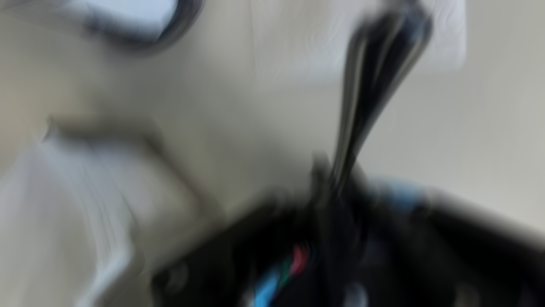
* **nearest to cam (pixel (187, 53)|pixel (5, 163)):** pixel (187, 53)
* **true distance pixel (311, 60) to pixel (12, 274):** 12 inches
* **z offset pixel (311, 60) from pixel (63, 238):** 2 inches
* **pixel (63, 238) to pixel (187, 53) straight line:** 8 inches
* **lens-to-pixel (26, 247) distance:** 10 inches
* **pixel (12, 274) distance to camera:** 10 inches
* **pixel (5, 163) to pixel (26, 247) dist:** 12 inches
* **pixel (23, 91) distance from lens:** 17 inches
